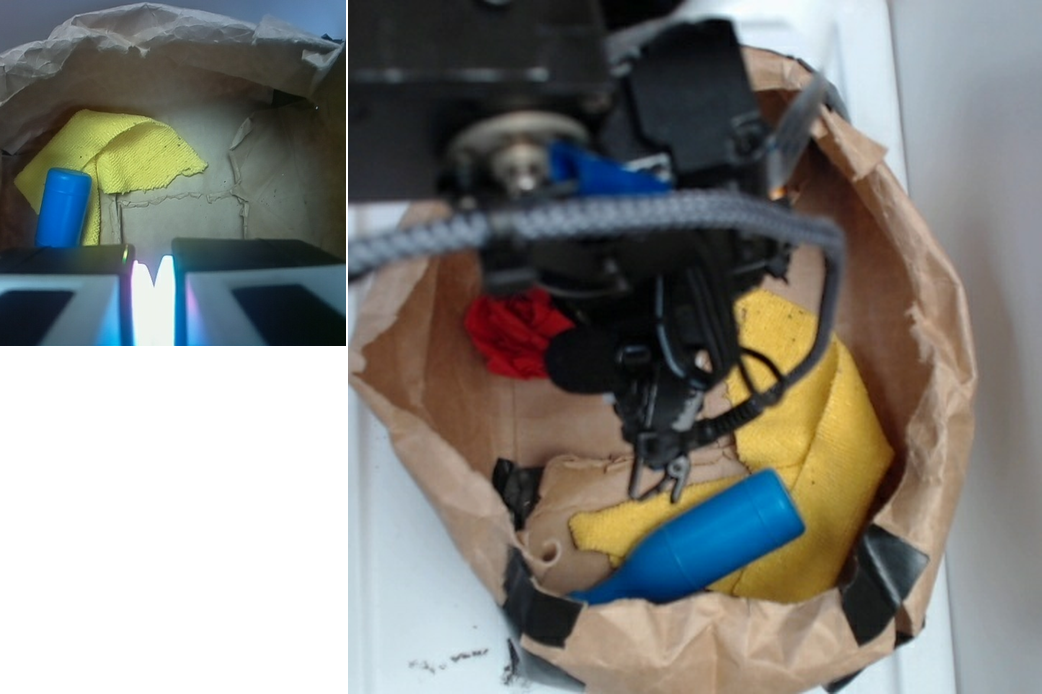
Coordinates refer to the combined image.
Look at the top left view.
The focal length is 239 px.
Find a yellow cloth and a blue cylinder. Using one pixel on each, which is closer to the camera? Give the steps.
Yellow cloth: pixel (119, 156), depth ≈ 20.2 cm
Blue cylinder: pixel (63, 205), depth ≈ 17.7 cm
Depths: 17.7 < 20.2
Answer: blue cylinder
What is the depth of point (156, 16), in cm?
13.1
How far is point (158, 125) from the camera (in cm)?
19.6
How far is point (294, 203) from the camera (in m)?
0.192
